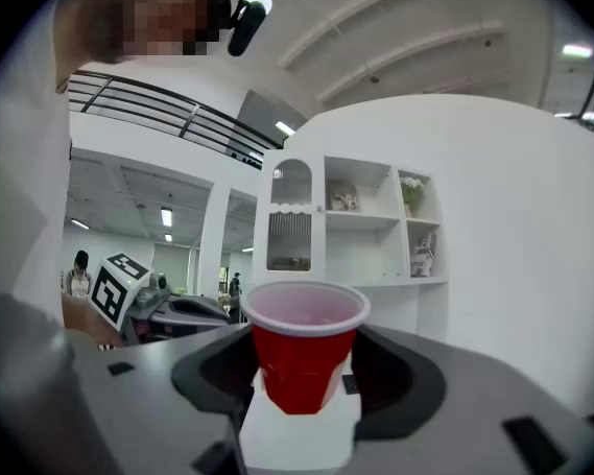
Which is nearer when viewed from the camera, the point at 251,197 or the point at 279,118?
the point at 251,197

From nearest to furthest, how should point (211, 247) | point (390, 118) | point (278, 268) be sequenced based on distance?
1. point (278, 268)
2. point (390, 118)
3. point (211, 247)

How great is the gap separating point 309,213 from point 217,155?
6.339 feet

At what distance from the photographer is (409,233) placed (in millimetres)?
849

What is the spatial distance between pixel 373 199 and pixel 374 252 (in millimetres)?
348

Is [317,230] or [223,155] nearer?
[317,230]

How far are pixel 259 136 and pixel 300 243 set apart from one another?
2.507 meters

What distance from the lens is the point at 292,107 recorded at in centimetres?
250.5

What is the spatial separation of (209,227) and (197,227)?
2.301m

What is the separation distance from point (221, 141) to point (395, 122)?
243.4 centimetres

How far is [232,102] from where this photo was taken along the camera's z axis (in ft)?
7.286

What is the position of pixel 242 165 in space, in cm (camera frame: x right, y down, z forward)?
(-77.3, -101.9, 208.5)

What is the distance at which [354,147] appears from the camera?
1.325m

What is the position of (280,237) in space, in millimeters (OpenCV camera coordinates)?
(-71, 0, 663)

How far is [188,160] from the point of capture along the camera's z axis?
1648 mm

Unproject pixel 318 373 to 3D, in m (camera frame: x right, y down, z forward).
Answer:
(0.012, 0.082, 0.077)

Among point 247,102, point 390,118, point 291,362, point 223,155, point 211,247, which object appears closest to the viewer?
point 291,362

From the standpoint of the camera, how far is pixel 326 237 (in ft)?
2.991

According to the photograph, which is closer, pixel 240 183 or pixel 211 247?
pixel 211 247

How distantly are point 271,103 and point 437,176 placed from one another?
3129mm

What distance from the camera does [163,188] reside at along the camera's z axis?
2216 mm

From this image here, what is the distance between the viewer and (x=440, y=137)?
802 mm

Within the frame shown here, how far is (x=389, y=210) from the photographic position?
0.789 m
